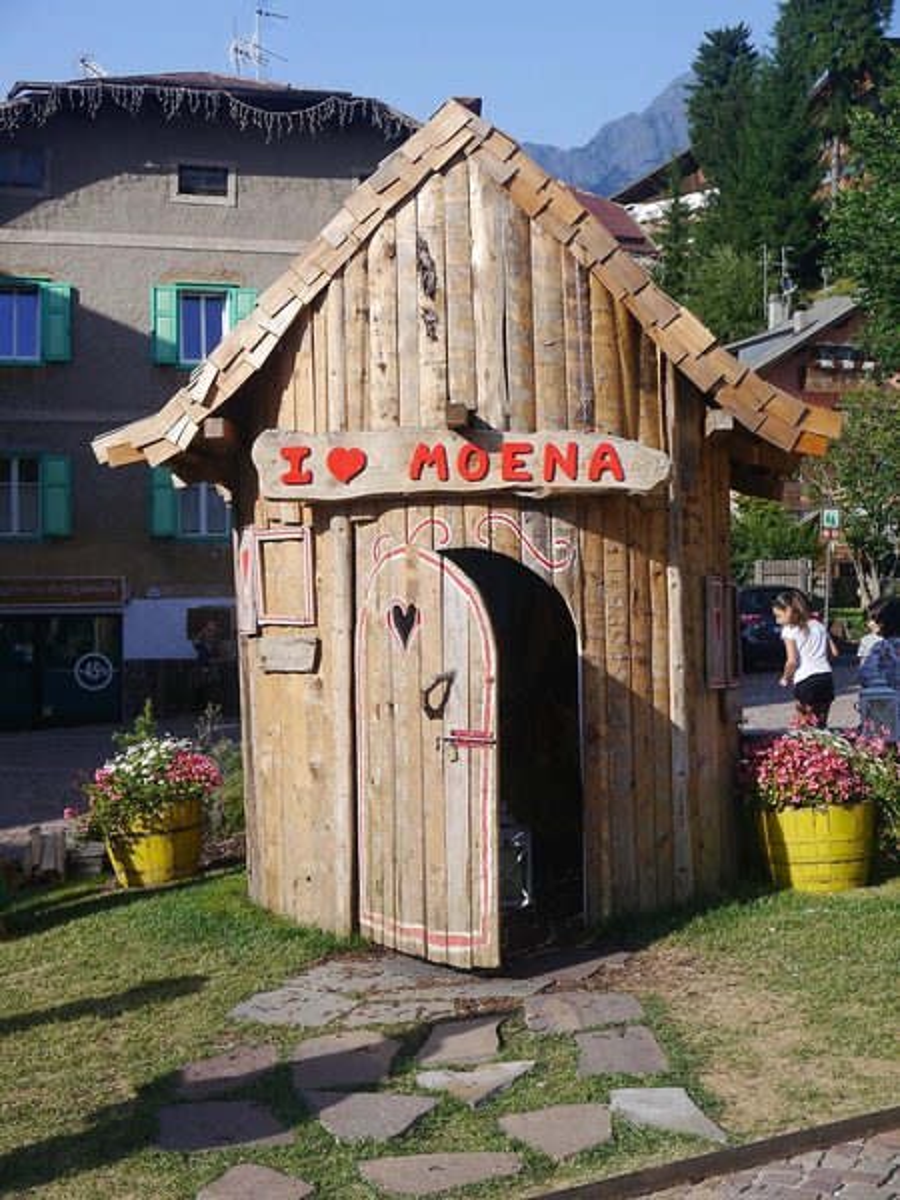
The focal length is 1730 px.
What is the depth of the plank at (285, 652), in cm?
774.3
